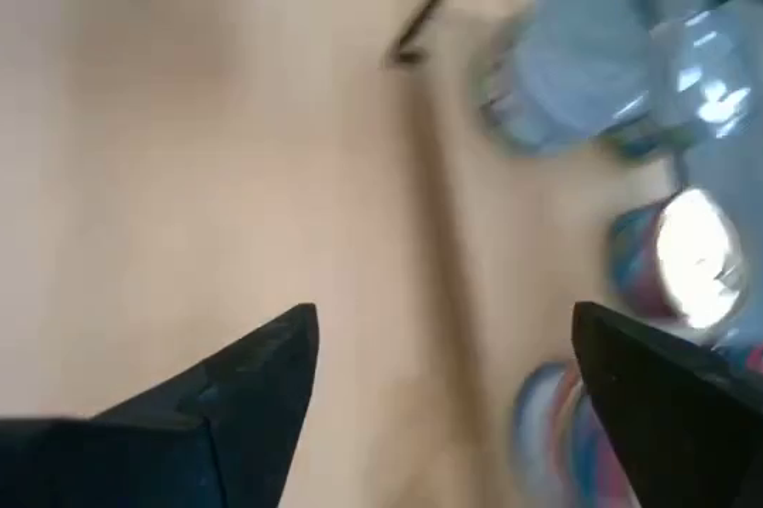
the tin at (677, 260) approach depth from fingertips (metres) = 0.174
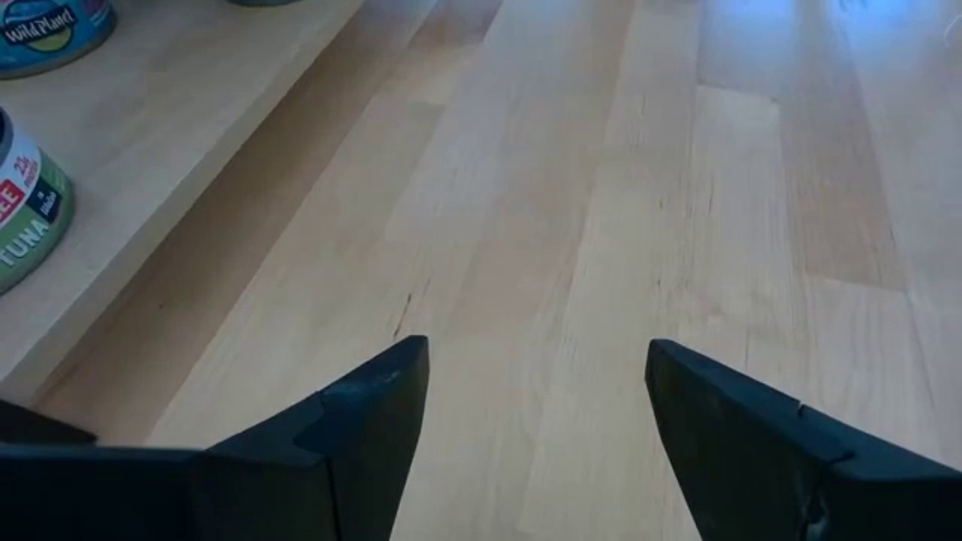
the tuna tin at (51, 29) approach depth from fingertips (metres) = 0.157
